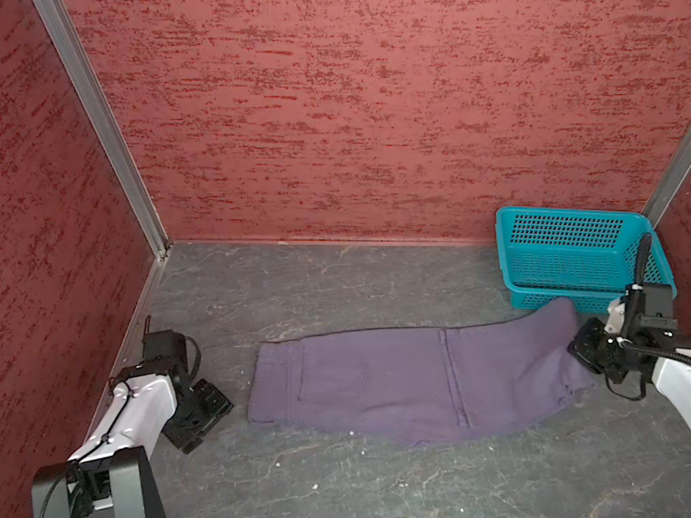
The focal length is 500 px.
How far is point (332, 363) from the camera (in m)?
1.008
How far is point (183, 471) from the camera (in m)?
0.880
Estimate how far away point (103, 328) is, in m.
1.030
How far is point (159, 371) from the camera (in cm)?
63.5
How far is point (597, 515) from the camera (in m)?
0.839
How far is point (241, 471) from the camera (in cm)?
88.0
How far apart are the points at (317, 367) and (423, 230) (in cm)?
46.0
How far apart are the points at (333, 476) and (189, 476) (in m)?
0.256
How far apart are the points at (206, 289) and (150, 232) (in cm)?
22.2
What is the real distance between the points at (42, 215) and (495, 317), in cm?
89.4
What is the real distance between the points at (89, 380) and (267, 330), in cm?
35.7
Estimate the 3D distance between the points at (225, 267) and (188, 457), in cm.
46.9
